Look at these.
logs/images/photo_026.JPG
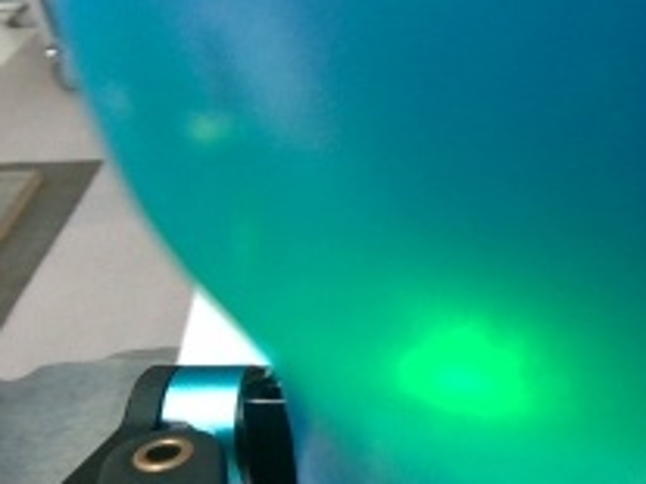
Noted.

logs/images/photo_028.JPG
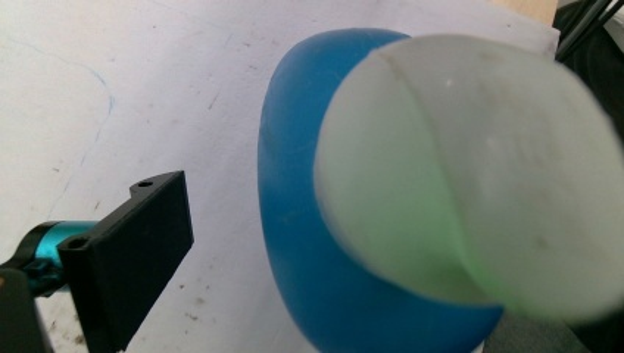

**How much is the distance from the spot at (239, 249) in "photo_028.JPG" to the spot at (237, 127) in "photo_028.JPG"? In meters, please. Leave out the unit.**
0.09

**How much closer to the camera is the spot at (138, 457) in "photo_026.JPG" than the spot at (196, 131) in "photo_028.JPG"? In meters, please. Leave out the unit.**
0.16

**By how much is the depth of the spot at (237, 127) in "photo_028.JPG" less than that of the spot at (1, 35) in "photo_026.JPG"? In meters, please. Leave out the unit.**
2.13

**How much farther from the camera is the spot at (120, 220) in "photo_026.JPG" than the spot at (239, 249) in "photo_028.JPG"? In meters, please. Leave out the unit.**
1.32

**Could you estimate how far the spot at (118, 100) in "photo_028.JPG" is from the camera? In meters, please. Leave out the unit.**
0.23

